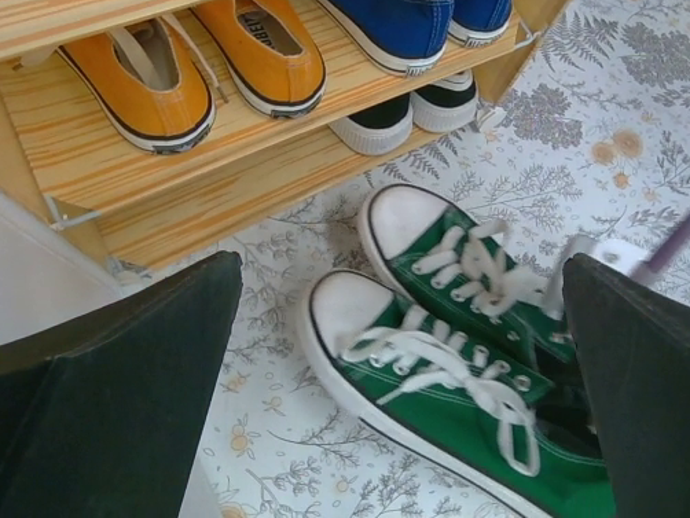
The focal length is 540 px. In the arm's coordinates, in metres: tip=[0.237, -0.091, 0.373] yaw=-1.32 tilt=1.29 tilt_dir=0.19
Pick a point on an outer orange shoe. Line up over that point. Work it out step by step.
Outer orange shoe: pixel (270, 51)
Going straight down, the gripper lands at: (329, 359)
Gap right in the picture ≈ -0.056 m
Gap up in the picture ≈ 0.176 m
Picture right, in the arm's axes = (cos(yaw), sin(yaw)) = (cos(-1.32), sin(-1.32)) = (0.248, -0.969)
Picture up, in the arm's axes = (-sin(yaw), cos(yaw)) = (0.969, 0.248)
Move = gap right · picture right + gap up · picture up = -0.056 · (0.248, -0.969) + 0.176 · (0.969, 0.248) = (0.157, 0.098) m
Goal = tip + move = (0.237, -0.091) + (0.157, 0.098) = (0.394, 0.007) m
Length of the move = √(0.157² + 0.098²) = 0.185 m
Lined up before moving (within 0.02 m)? 0.185 ≥ 0.02, so no
